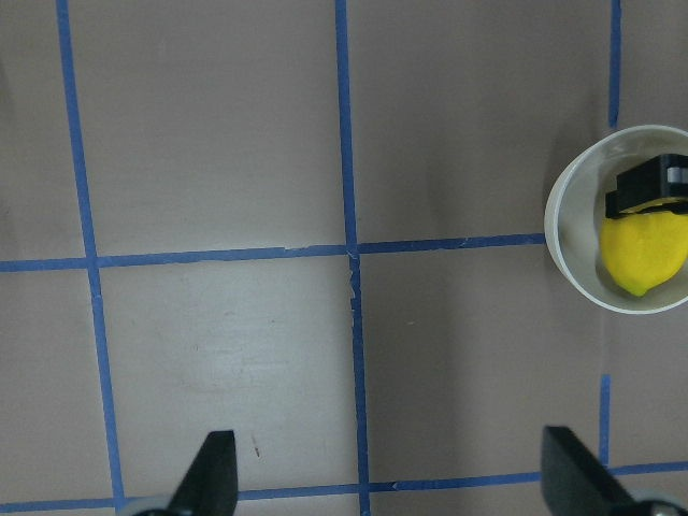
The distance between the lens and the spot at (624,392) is 49 centimetres.
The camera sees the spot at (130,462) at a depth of 48 centimetres.
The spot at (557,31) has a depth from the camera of 44 centimetres.
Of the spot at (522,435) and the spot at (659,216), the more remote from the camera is the spot at (522,435).
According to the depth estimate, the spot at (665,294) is 43 centimetres from the camera.
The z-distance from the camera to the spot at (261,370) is 47 centimetres.
